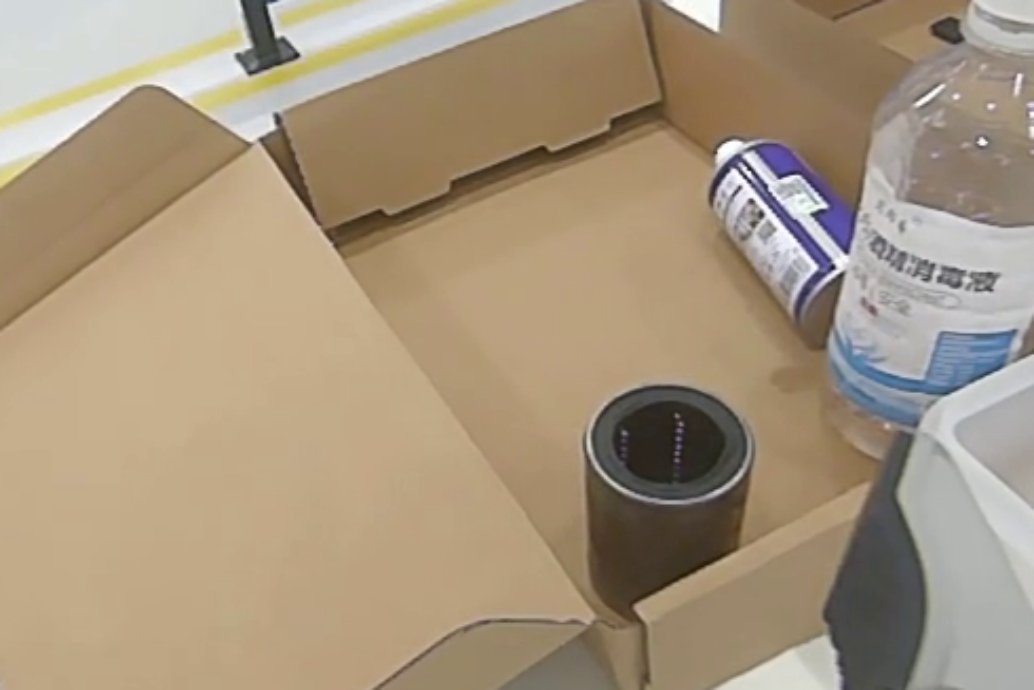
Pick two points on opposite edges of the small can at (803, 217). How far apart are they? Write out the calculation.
Physical span ≈ 4.4 cm
Edge pixels: (748, 260), (835, 193)
Apparent span = sqrt((835 - 748)^2 + (260 - 193)^2) = 110 px
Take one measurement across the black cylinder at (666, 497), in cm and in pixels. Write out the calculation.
Physical span ≈ 4.6 cm
Edge pixels: (587, 497), (745, 497)
Apparent span = 745 - 587 = 158 px
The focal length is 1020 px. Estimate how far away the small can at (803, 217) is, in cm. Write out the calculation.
Depth = focal length * physical span / apparent span = 1020 * 4.4 / 110 = 40.8 cm
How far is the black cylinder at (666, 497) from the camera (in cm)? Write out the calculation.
Depth = focal length * physical span / apparent span = 1020 * 4.6 / 158 = 29.7 cm
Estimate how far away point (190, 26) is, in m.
2.448
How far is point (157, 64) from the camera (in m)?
2.471
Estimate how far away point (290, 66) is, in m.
2.401
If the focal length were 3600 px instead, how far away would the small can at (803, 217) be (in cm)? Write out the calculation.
Depth = focal length * physical span / apparent span = 3600 * 4.4 / 110 = 144.0 cm
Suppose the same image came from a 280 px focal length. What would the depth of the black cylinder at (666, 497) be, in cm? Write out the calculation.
Depth = focal length * physical span / apparent span = 280 * 4.6 / 158 = 8.2 cm
